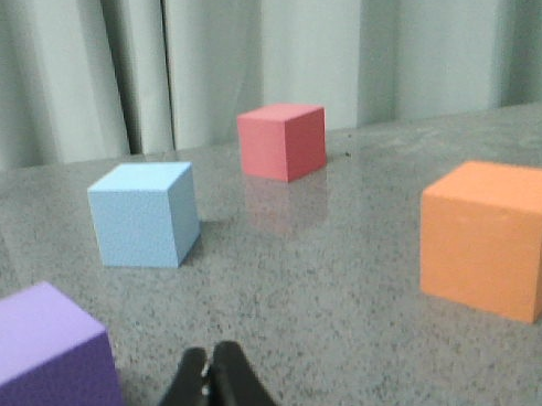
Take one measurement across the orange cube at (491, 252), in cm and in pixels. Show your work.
Actual size ≈ 8.8 cm
Edges: (491, 162), (491, 312)
Apparent size = 312 - 162 = 150 px
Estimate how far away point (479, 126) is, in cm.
61.3
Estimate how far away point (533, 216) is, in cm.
25.8
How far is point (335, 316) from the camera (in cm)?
30.8
